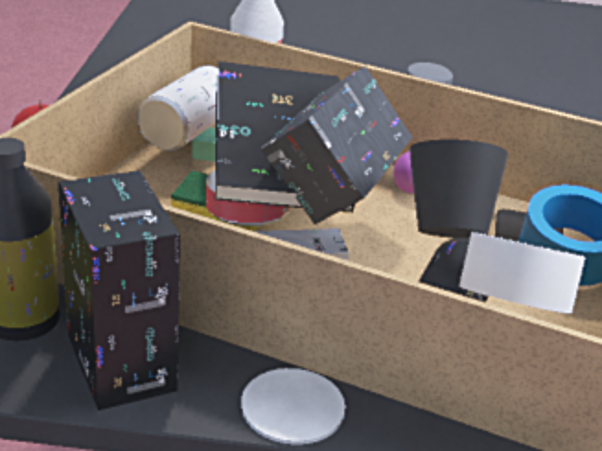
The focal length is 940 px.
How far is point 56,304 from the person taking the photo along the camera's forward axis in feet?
2.758

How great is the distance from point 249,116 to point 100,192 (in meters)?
0.262

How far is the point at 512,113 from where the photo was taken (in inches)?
41.71

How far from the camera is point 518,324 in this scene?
71.8 cm

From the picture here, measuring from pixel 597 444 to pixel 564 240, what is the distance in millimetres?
248

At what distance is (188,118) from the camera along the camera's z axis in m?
1.048

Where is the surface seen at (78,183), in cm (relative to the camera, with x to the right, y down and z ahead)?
(-17.7, -3.4, 75.4)

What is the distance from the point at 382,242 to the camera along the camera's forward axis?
100.5cm

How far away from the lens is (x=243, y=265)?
800 millimetres

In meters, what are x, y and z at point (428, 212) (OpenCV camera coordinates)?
(0.113, -0.011, 0.832)

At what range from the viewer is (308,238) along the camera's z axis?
937mm

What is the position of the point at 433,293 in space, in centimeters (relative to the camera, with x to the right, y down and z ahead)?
(10.4, 5.3, 73.5)

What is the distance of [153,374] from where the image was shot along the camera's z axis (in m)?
0.767

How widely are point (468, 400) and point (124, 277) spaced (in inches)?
11.72

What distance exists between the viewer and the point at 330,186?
0.886m
